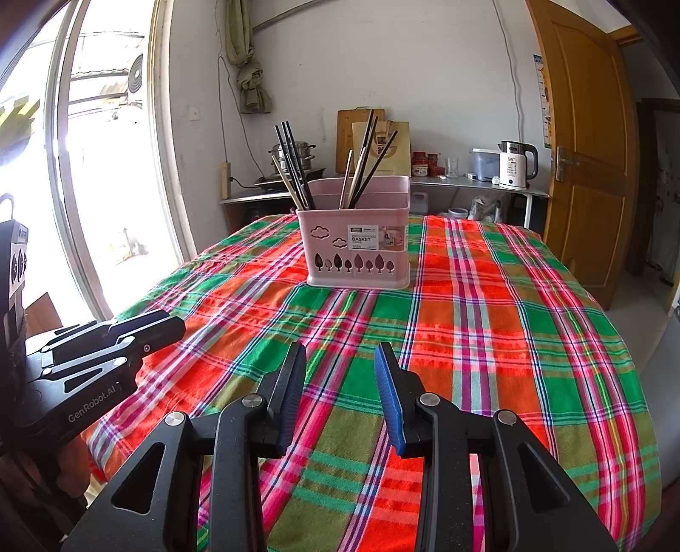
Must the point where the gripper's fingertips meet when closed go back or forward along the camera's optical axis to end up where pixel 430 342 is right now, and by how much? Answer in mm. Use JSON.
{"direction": "forward", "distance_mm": 118}

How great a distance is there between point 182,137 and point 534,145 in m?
2.117

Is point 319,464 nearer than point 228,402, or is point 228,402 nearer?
point 319,464

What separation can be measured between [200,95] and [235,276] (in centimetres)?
143.9

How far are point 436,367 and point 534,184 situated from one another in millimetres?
1568

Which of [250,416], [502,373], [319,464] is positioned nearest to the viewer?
[250,416]

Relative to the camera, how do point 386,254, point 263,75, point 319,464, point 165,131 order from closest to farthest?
point 319,464 < point 386,254 < point 165,131 < point 263,75

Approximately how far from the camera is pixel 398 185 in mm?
363

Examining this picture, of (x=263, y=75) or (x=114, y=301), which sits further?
(x=114, y=301)

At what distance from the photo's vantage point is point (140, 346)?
121mm

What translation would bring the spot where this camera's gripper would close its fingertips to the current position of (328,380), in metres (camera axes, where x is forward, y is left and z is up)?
(0.094, 0.009, -0.048)

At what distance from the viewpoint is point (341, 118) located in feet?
4.733

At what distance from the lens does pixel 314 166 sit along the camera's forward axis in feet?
5.490

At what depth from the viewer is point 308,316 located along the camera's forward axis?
12.22 inches

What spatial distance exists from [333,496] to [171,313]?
1.117 ft

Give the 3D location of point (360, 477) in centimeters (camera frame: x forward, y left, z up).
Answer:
(14.1, -1.5, -13.0)

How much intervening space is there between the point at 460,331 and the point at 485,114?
1625 mm

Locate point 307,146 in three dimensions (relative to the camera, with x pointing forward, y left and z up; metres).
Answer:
(1.376, 0.176, 0.810)

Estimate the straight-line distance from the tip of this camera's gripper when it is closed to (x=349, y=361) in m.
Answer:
0.118

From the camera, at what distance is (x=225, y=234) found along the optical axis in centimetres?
155.5

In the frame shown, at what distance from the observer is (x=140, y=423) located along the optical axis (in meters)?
0.170

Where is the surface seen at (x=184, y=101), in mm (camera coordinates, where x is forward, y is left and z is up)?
(1001, 860, 1029)

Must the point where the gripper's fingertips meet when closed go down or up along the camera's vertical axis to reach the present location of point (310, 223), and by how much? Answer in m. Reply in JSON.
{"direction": "up", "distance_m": 0.116}

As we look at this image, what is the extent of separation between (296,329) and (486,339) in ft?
0.688

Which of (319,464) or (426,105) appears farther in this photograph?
(426,105)

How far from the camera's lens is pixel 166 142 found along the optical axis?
1047mm

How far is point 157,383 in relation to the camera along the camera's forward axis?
21.7 centimetres
